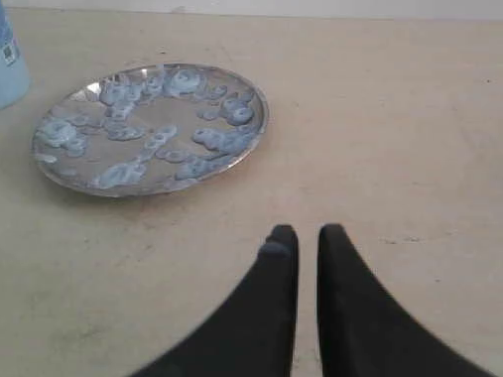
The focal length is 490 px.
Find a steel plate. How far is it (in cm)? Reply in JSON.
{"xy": [151, 129], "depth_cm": 45.0}
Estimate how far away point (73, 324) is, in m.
0.292
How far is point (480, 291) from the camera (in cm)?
31.3
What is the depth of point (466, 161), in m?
0.418
